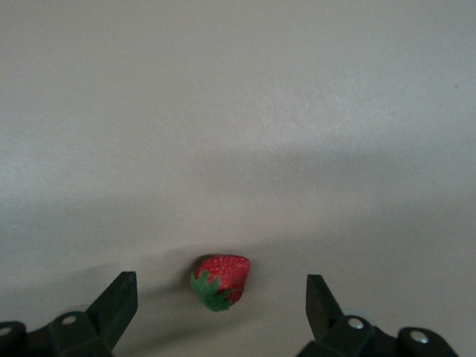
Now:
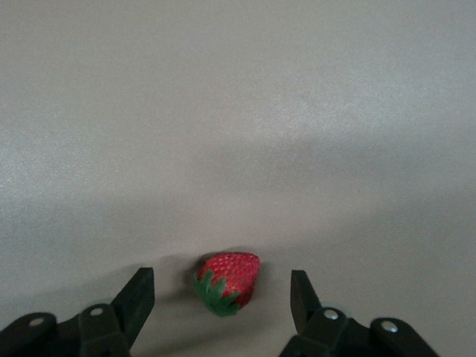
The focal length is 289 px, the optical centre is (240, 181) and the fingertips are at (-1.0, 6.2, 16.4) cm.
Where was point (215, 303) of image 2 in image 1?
[210, 299]
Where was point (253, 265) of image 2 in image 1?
[244, 266]
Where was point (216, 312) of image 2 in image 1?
[210, 307]
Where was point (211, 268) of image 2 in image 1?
[207, 269]
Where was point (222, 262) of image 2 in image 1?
[217, 264]
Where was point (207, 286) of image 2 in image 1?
[203, 284]
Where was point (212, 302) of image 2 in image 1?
[207, 298]
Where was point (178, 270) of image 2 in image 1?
[173, 266]
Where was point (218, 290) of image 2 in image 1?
[213, 288]
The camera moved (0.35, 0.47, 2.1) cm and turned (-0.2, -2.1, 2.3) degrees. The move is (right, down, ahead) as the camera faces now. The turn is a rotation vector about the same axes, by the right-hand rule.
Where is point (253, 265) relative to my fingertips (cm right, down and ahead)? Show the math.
Same point in image 1: (244, 266)
Lens distortion: small
With the camera's turn undone = (244, 266) rotated by (0.2, 2.1, -2.3) degrees = (258, 265)
Parallax in x = 258 − 253 = 5 px, too small to triangulate
Estimated depth ≈ 16.0 cm
Right of the camera = (x − centre x) × depth / focal length = (253 − 240) × 16.0 / 289 = 0.7 cm
Down from the camera = (y − centre y) × depth / focal length = (265 − 181) × 16.0 / 289 = 4.7 cm
From the fingertips = (right, down, depth) − fingertips = (0.7, 4.7, 16.0) − (-1.0, 6.2, 16.4) = (1.7, -1.5, -0.4) cm
Is that point where the fingertips would close? maybe
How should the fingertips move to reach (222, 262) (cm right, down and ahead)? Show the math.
Same point in image 1: (217, 264)
Lens distortion: small
With the camera's turn undone = (217, 264) rotated by (0.2, 2.1, -2.3) degrees = (231, 263)
Parallax in x = 231 − 222 = 9 px, too small to triangulate
Estimated depth ≈ 15.5 cm
Right of the camera = (x − centre x) × depth / focal length = (222 − 240) × 15.5 / 289 = -1.0 cm
Down from the camera = (y − centre y) × depth / focal length = (262 − 181) × 15.5 / 289 = 4.3 cm
From the fingertips = (right, down, depth) − fingertips = (-1.0, 4.3, 15.5) − (-1.0, 6.2, 16.4) = (0.0, -1.9, -0.9) cm
Is that point where the fingertips would close? no
